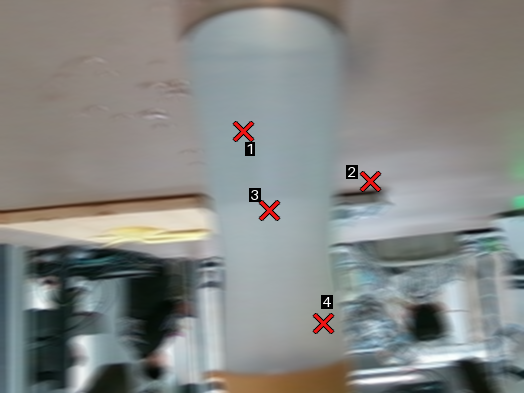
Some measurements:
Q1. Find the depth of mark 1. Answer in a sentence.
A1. It's about 218 mm away.

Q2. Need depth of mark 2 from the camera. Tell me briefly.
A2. Roughly 663 mm from the viewpoint.

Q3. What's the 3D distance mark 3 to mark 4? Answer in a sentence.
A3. It comes to 48 mm.

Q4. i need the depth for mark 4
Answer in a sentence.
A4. It's 210 mm away.

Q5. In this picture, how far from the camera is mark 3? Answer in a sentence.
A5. That's 213 mm.

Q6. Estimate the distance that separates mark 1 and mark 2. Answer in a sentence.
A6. I get 468 mm.

